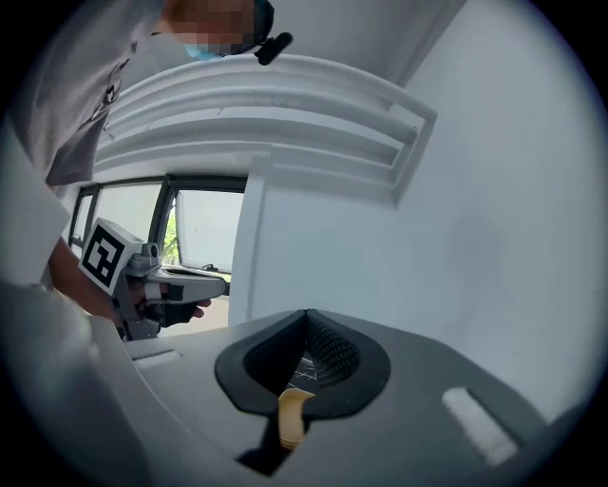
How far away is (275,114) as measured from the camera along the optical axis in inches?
28.33

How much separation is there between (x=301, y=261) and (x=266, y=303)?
1.060 ft

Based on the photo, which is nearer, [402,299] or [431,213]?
[431,213]

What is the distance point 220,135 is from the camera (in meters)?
0.81

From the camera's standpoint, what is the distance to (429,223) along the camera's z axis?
2.092 ft

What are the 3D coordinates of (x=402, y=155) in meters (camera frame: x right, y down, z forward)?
(0.703, -0.622, 0.838)

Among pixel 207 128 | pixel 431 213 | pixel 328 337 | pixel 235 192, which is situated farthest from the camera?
pixel 235 192

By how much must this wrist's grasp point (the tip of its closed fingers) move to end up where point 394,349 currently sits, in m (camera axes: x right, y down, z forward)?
(0.050, -0.001, -0.054)

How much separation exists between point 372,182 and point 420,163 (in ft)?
1.14

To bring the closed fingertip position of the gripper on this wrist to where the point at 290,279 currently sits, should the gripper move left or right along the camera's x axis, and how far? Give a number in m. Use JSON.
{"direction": "left", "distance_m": 0.083}

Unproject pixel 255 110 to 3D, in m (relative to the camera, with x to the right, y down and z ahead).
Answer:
(-0.319, -0.817, 0.689)

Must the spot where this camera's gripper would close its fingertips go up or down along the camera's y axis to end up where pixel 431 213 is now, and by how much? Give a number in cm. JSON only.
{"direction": "up", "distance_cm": 20.1}

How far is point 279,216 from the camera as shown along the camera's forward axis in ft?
2.74

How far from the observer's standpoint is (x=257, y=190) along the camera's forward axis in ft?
2.63

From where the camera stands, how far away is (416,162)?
27.94 inches

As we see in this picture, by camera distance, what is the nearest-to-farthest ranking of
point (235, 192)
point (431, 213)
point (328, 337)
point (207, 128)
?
point (328, 337) < point (431, 213) < point (207, 128) < point (235, 192)

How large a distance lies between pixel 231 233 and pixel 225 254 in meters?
0.21

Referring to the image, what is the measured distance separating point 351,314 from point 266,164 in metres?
1.09

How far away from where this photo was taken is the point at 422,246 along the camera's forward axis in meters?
0.69

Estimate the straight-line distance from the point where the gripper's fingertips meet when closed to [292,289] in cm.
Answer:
73.2

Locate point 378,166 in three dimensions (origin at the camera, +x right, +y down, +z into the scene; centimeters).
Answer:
(56.0, -57.0, 96.5)

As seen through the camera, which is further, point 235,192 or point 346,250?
point 235,192

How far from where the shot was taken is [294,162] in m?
0.89

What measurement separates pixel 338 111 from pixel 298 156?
1.248 feet

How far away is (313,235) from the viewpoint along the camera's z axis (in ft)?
2.78

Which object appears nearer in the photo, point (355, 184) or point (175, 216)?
point (355, 184)

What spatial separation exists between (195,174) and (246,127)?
0.64 metres
